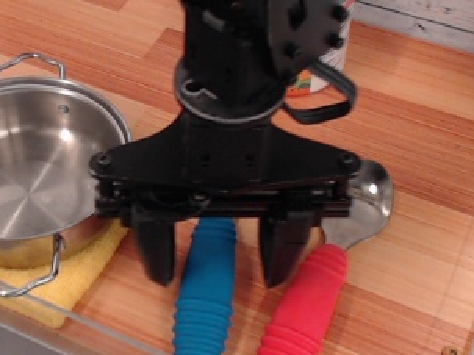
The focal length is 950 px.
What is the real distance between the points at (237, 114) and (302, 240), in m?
0.081
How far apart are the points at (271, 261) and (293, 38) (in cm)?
12.3
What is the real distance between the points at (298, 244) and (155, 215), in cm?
5.9
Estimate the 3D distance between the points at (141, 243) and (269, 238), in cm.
5.6
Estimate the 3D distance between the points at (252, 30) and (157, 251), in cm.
11.9
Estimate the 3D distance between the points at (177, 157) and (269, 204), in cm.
4.2
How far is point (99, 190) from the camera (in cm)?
37.8
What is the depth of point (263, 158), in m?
0.346
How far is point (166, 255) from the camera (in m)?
0.383
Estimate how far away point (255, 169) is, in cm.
35.0
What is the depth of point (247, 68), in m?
0.306
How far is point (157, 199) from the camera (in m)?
0.370
